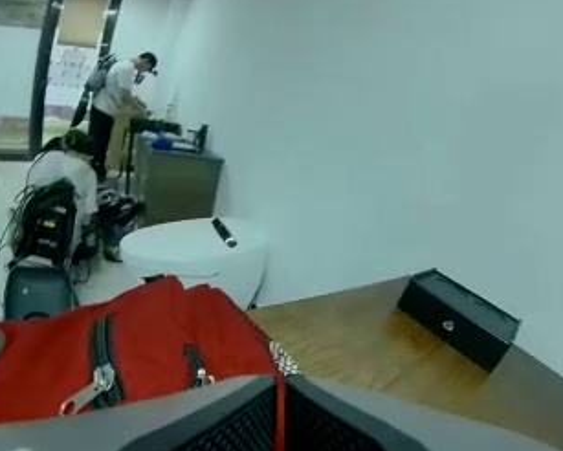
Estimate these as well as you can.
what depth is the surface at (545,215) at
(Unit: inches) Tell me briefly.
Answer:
The surface at (545,215) appears at a camera distance of 18.1 in.
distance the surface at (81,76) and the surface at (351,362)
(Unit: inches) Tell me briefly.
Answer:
A string stretched from the surface at (81,76) to the surface at (351,362) would measure 179.5 in.
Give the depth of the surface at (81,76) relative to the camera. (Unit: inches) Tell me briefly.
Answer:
The camera sees the surface at (81,76) at a depth of 123.1 in.
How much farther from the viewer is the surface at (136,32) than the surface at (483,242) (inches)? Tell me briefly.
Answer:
In this image, the surface at (136,32) is behind the surface at (483,242) by roughly 98.8 in.
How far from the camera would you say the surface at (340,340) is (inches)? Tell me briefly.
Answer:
The distance between the lens and the surface at (340,340) is 16.8 in.
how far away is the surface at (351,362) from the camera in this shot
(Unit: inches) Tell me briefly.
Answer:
From the viewpoint of this photo, the surface at (351,362) is 15.1 in away.
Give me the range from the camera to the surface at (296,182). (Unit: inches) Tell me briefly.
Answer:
In this image, the depth of the surface at (296,182) is roughly 46.0 in.
